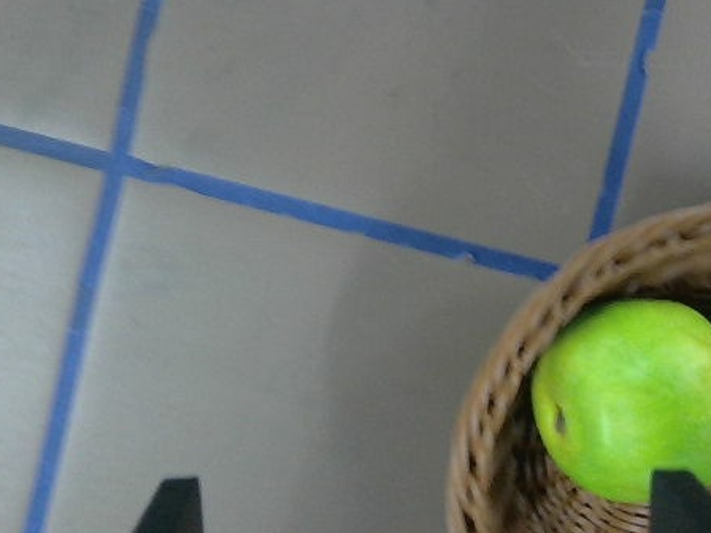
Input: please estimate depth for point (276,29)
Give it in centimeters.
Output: 35.2 cm.
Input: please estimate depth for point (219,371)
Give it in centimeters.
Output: 37.0 cm.
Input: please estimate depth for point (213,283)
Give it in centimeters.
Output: 36.6 cm.
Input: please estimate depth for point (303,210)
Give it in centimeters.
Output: 36.1 cm.
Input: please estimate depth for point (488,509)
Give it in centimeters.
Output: 30.3 cm.
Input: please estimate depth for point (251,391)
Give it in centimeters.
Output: 37.1 cm.
